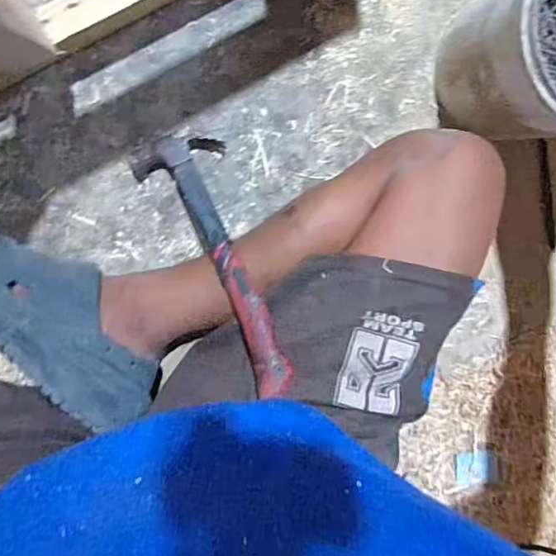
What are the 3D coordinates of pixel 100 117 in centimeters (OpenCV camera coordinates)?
(-19.6, -18.0, 49.5)

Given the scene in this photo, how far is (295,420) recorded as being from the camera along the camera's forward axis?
1.353ft

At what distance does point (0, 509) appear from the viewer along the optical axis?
0.345 metres

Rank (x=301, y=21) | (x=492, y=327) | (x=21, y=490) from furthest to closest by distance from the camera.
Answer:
(x=492, y=327) > (x=301, y=21) > (x=21, y=490)

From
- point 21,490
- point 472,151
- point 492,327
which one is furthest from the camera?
point 492,327

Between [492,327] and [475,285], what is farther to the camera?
[492,327]

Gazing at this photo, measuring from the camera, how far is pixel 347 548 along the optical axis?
311 millimetres

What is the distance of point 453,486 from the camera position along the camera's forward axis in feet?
2.196

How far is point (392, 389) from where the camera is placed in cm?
46.3

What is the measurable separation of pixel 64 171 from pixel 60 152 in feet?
0.069

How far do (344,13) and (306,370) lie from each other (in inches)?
15.36

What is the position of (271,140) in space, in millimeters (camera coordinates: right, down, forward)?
(-8, -163, 525)

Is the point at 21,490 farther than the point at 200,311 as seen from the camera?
No

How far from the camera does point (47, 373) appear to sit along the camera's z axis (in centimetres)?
45.6

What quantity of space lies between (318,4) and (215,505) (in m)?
0.484

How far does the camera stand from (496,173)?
0.453 metres

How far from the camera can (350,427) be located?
461 millimetres

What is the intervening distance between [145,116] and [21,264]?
0.636 feet

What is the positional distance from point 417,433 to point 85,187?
0.499m

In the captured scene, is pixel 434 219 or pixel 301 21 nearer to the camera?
pixel 434 219

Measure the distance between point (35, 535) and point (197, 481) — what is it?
9.9 cm

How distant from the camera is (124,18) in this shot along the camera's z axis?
451 millimetres

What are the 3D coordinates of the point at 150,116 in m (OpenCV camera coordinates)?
(-0.141, -0.183, 0.497)
